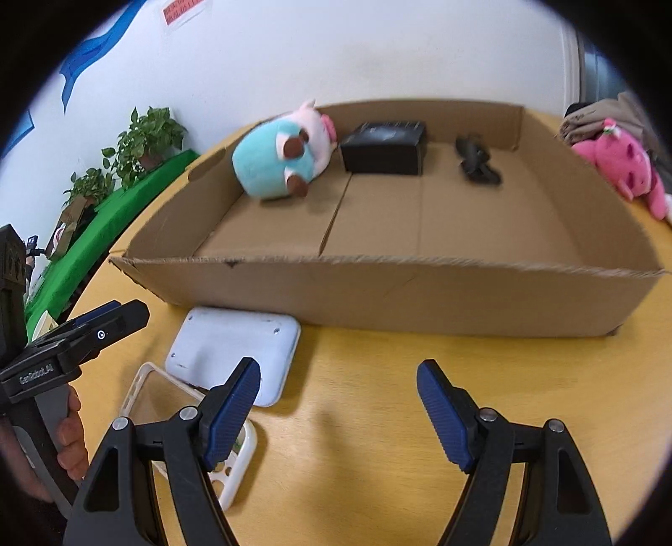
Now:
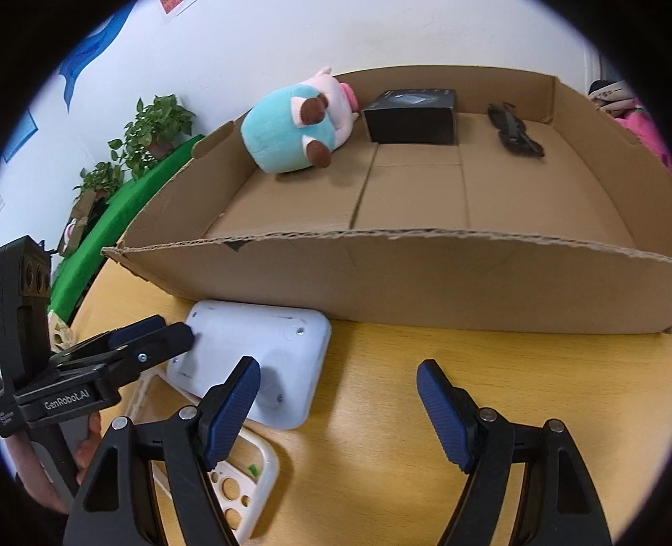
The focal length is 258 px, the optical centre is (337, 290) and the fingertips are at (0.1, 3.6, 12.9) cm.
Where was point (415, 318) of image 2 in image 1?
[368, 323]
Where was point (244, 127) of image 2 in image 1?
[235, 156]
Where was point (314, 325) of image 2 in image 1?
[287, 327]
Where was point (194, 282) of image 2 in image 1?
[187, 291]
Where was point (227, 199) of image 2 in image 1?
[217, 220]
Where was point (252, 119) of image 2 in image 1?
[242, 149]
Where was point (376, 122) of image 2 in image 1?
[350, 156]
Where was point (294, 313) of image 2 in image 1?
[271, 317]
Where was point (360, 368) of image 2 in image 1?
[325, 361]
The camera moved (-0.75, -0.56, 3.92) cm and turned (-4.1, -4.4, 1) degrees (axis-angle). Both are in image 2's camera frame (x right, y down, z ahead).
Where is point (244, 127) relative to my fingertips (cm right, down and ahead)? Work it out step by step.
In image 1: (235, 156)
Lens distortion: too large to triangulate
Depth by eye ≈ 21.3 cm
Right of the camera ≈ -9.5 cm
Down from the camera ≈ -16.8 cm
Offset = (right, down, depth) − fingertips = (-9.5, -16.8, 21.3) − (0.1, 3.6, 12.9) = (-9.6, -20.4, 8.4) cm
Between the fingers? no
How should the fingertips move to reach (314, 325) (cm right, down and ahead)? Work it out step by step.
In image 1: (287, 327)
Lens distortion: small
With the camera's turn undone = (287, 327) rotated by (4.1, 4.4, -1) degrees = (308, 309)
Disparity in y = 309 − 325 = -16 px
Pixels from centre = 309 − 290 = 19 px
Depth = (focal length × move down − pixels from centre × move ahead) / disparity = (258 × (-0.56) − 19 × 3.92) / (-16) = (-144.48 − 74.48) / (-16) = -218.96 / (-16) = 13.7 cm
Right of the camera = (x − centre x) × depth / focal length = (314 − 337) × 13.7 / 258 = -1.2 cm
Down from the camera = (y − centre y) × depth / focal length = (325 − 290) × 13.7 / 258 = 1.9 cm
Offset = (right, down, depth) − fingertips = (-1.2, 1.9, 13.7) − (0.1, 3.6, 12.9) = (-1.3, -1.7, 0.8) cm
Between the fingers? maybe
